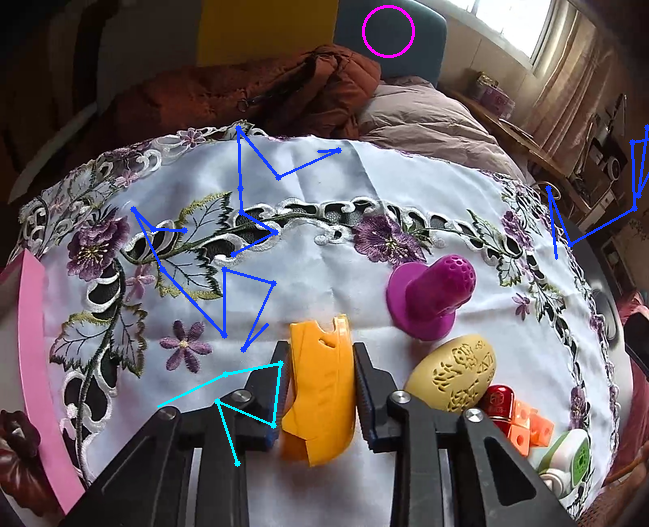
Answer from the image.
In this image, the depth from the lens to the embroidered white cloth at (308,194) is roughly 0.189 m.
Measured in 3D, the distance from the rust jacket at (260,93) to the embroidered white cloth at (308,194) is 0.341 m.
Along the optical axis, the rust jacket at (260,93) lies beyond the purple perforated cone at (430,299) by 0.219 m.
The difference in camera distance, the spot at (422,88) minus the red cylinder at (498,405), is 0.362 m.
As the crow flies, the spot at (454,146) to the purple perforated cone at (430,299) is 0.379 m.
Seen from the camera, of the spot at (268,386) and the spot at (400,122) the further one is the spot at (400,122).
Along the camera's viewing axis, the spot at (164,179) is 0.176 m out.
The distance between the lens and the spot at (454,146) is 0.351 m.
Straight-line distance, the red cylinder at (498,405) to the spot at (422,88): 0.711 m.
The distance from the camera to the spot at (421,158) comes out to 0.269 m.
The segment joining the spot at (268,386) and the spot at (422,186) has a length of 0.238 m.
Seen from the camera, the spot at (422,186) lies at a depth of 0.231 m.
